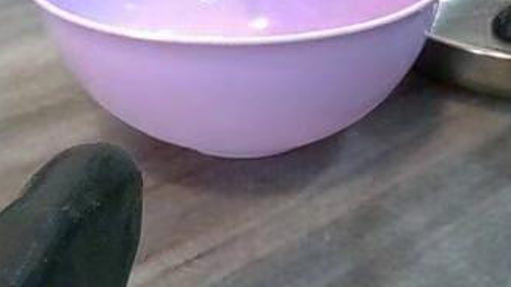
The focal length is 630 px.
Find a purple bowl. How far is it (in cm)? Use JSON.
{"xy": [243, 18], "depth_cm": 27.4}
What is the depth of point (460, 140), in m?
0.243
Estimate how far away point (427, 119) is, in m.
0.256
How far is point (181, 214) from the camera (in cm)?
20.4
